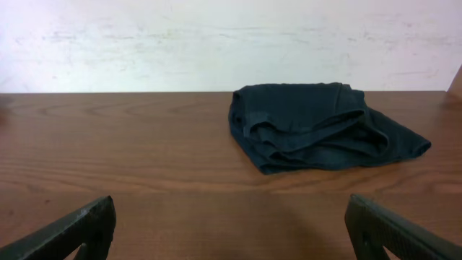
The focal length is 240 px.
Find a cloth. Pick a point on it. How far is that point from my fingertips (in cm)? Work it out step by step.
Where the fingertips would meet: pixel (228, 215), depth ≈ 9.5 cm
Cloth: pixel (305, 126), depth ≈ 39.8 cm
Forward = object depth − fingertip depth = 39.8 − 9.5 = 30.3 cm
Right of the fingertips ≈ 13.1 cm
Down from the fingertips ≈ -4.0 cm
Distance = √(forward² + right² + down²) = √(30.3² + 13.1² + (-4.0)²) = 33.3 cm
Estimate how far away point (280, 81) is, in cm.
59.8
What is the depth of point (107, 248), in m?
0.092
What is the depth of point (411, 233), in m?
0.065
